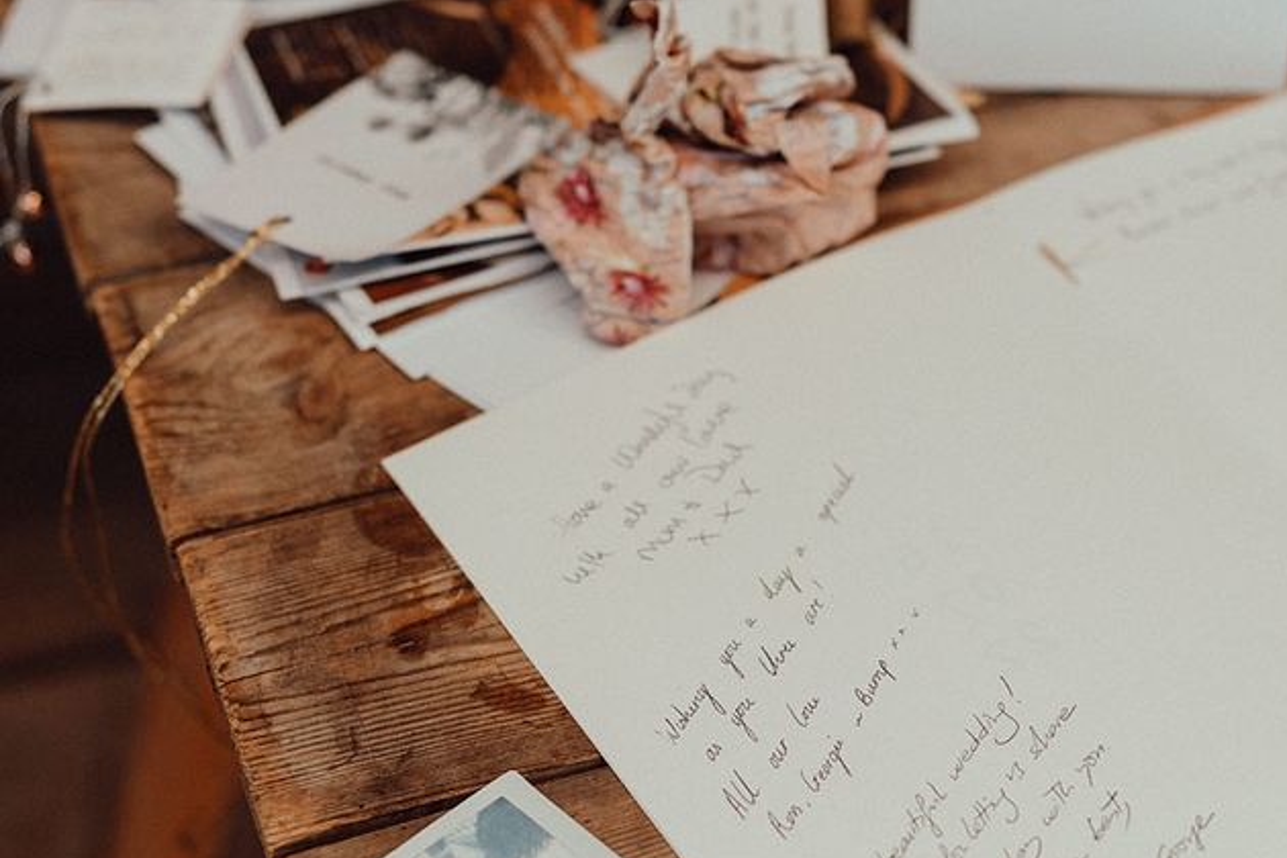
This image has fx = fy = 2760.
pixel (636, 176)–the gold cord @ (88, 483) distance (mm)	169
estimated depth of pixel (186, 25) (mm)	833
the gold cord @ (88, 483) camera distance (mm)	740
